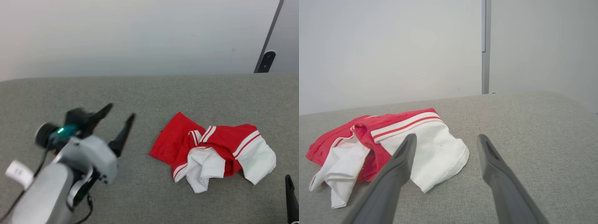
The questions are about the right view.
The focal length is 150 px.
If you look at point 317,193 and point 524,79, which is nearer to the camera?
point 317,193

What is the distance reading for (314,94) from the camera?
0.664m

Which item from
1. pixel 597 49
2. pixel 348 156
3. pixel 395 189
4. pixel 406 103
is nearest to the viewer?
pixel 395 189

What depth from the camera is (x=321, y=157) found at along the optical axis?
263 millimetres

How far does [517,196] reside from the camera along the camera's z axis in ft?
0.215

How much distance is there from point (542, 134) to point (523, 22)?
499 millimetres

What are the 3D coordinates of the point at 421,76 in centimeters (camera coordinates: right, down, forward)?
(-11.8, -15.1, 66.0)

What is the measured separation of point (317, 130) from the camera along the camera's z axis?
39.8 centimetres

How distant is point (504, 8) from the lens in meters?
0.568

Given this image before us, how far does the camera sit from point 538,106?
388mm

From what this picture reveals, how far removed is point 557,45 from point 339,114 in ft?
2.821

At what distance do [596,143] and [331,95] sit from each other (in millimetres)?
895

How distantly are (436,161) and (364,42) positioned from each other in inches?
23.13

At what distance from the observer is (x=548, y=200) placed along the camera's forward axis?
0.629 ft

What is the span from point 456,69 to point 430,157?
495 millimetres

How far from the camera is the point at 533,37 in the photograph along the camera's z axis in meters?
0.618

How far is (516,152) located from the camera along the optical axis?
0.853ft

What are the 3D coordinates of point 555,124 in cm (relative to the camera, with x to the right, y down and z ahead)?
(22.0, 2.6, 31.8)

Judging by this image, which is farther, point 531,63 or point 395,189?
point 531,63

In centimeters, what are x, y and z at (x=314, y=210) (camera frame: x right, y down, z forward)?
(-19.3, 14.2, 20.7)

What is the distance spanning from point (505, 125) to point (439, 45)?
0.435 meters

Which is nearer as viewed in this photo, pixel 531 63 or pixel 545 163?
pixel 545 163

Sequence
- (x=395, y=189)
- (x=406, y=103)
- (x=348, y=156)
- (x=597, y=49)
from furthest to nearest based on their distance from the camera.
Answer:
1. (x=597, y=49)
2. (x=406, y=103)
3. (x=348, y=156)
4. (x=395, y=189)
